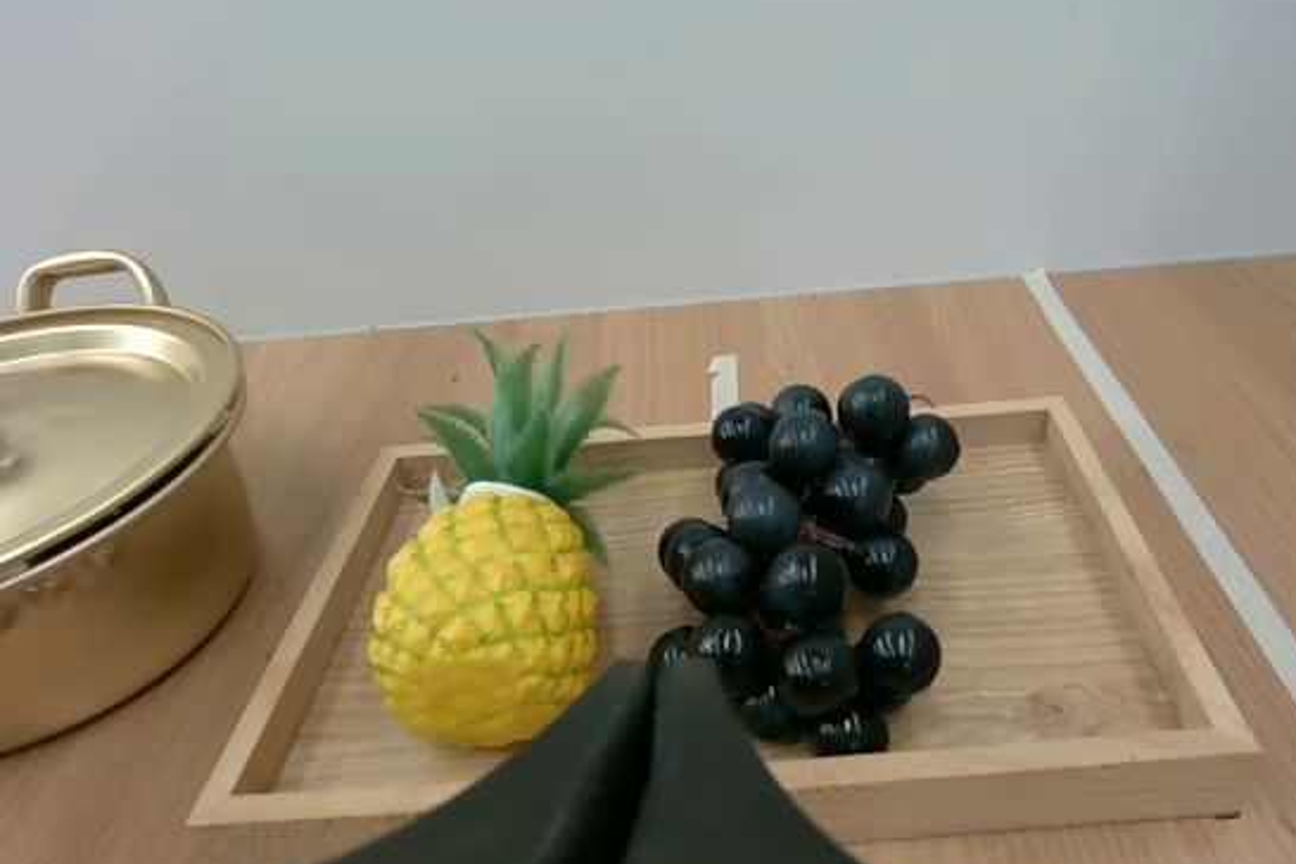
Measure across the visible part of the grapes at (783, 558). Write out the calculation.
True span ≈ 7.6 cm
Edge pixels: (658, 547), (918, 571)
Span in the image = √((918 − 658)² + (571 − 547)²) = 261 px
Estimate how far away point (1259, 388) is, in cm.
38.5
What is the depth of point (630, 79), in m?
0.42
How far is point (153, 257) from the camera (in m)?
0.46
